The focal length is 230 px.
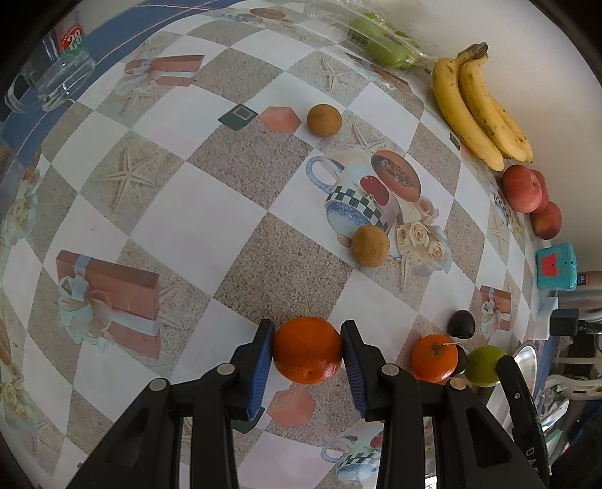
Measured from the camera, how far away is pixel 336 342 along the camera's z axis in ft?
0.340

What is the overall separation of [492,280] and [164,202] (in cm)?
31.3

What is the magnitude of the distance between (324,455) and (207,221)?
17.8 centimetres

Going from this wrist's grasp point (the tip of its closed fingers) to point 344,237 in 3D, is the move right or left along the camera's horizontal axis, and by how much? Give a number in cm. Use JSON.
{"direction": "right", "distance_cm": 2.6}

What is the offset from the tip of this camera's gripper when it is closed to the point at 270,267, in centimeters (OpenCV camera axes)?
(-2.0, -3.3, 0.3)

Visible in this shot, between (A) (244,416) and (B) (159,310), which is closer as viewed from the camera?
(A) (244,416)

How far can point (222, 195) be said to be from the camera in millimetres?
130

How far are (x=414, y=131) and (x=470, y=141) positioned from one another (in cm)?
10.2

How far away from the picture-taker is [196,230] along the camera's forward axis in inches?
4.87

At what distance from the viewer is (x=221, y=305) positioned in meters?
0.123

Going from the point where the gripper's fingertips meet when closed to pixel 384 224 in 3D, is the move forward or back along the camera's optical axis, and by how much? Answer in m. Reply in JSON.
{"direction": "forward", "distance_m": 0.029}

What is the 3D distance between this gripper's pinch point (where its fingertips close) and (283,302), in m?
0.018

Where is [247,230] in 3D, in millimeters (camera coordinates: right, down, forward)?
(-34, -21, 132)

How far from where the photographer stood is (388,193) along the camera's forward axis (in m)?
0.165

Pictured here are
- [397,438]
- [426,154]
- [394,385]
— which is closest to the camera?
[397,438]

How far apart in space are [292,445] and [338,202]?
0.555 feet

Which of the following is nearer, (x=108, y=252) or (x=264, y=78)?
(x=108, y=252)

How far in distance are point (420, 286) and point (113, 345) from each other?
0.219 m

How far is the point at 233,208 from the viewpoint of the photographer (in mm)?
131

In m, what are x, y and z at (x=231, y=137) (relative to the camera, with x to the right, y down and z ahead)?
(-0.050, -0.087, 0.135)

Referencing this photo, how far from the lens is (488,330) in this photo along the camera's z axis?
7.46 inches

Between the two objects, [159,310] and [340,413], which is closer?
[159,310]

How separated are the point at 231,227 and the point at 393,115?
7.29 inches

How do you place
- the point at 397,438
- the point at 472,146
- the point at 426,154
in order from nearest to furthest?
the point at 397,438 < the point at 426,154 < the point at 472,146

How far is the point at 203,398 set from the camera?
0.188ft

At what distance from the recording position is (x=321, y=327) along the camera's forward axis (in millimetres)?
105

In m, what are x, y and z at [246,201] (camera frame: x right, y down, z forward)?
(-0.036, -0.039, 0.134)
